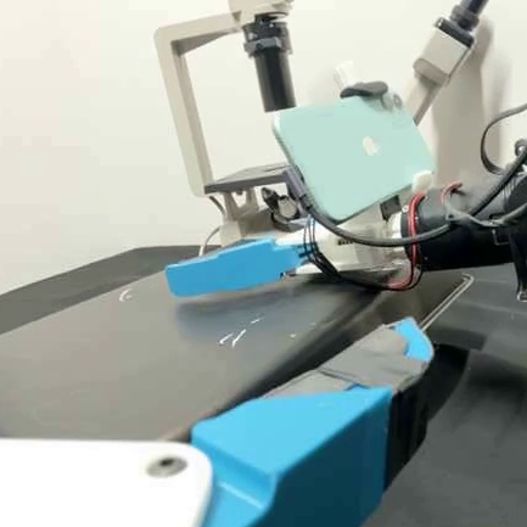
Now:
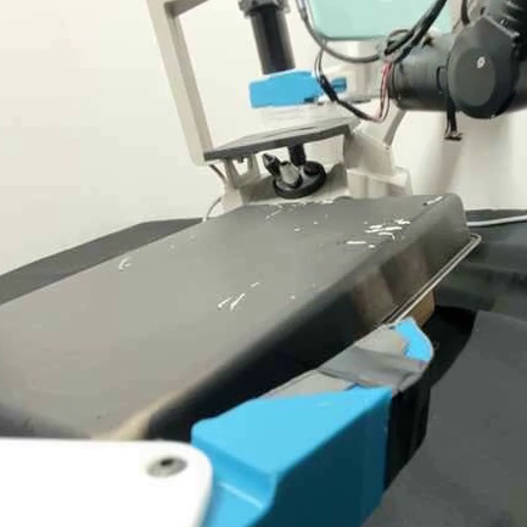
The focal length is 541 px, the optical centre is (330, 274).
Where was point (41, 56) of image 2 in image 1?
[46, 85]
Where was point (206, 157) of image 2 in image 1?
[206, 190]
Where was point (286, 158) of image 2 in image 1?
[285, 193]
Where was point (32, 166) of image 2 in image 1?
[30, 191]
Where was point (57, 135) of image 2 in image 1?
[57, 161]
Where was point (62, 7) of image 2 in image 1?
[69, 39]
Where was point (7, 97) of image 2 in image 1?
[10, 124]
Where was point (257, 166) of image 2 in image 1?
[255, 198]
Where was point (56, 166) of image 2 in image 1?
[55, 191]
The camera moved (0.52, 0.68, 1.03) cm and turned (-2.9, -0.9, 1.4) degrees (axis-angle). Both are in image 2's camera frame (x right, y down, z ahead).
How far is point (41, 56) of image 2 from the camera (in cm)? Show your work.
Same point in image 1: (46, 85)
Lens distortion: too large to triangulate
Depth by eye ≈ 115.8 cm
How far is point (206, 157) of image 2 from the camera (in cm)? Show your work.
Same point in image 1: (206, 190)
Lens distortion: small
Without the rotation = (206, 190) rotated by (2.9, 0.9, -1.4) degrees = (211, 165)
Disparity in y = 165 - 157 = 8 px, too small to triangulate
Depth by eye ≈ 68.4 cm
